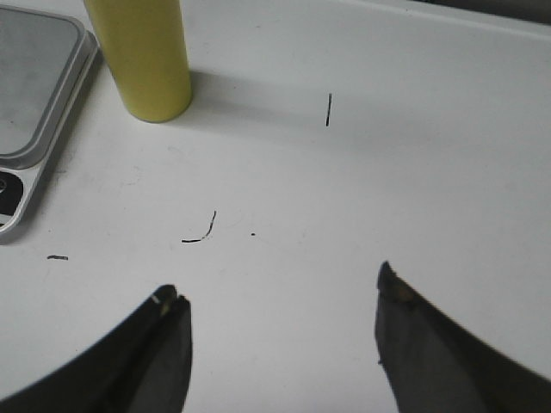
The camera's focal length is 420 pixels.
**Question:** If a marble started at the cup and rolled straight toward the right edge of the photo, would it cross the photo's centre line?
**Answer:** yes

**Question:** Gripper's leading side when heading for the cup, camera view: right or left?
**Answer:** left

